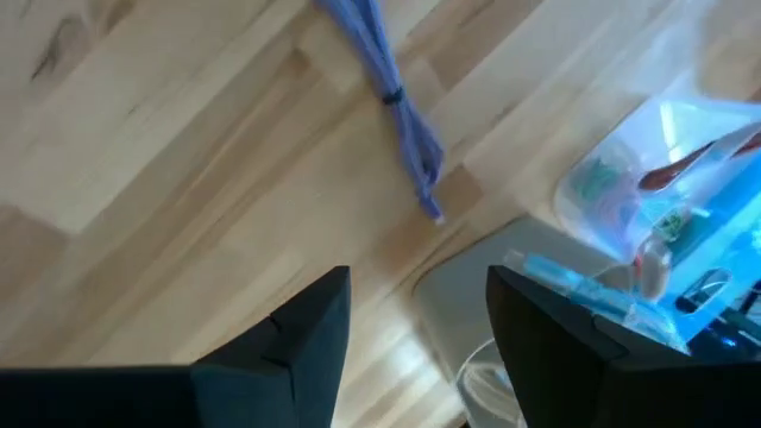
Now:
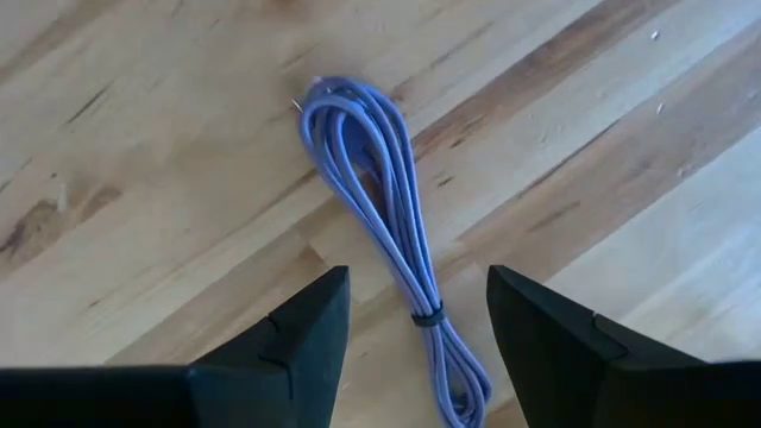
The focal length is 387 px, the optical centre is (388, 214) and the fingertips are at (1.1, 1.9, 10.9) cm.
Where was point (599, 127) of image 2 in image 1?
out of view
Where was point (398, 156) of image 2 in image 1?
out of view
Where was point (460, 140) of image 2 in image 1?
out of view
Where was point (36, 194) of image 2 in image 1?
[62, 10]
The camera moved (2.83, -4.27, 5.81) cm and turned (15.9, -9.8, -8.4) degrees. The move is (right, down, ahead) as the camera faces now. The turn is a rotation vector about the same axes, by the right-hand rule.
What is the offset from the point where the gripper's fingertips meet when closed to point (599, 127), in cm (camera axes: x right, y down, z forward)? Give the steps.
Same point in image 1: out of view, so can't triangulate
Depth ≈ 16.1 cm
Right of the camera = (x - centre x) * depth / focal length = (599 - 388) * 16.1 / 387 = 8.8 cm
Down from the camera = (y - centre y) * depth / focal length = (127 - 214) * 16.1 / 387 = -3.6 cm
From the fingertips = (right, down, depth) - fingertips = (8.8, -3.6, 16.1) - (1.1, 1.9, 10.9) = (7.7, -5.5, 5.2) cm
Between the fingers? no
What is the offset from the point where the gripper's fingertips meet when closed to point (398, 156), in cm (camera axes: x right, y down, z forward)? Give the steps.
Same point in image 1: out of view, so can't triangulate
Depth ≈ 13.8 cm
Right of the camera = (x - centre x) * depth / focal length = (398 - 388) * 13.8 / 387 = 0.4 cm
Down from the camera = (y - centre y) * depth / focal length = (156 - 214) * 13.8 / 387 = -2.1 cm
From the fingertips = (right, down, depth) - fingertips = (0.4, -2.1, 13.8) - (1.1, 1.9, 10.9) = (-0.7, -4.0, 2.9) cm
Between the fingers? no
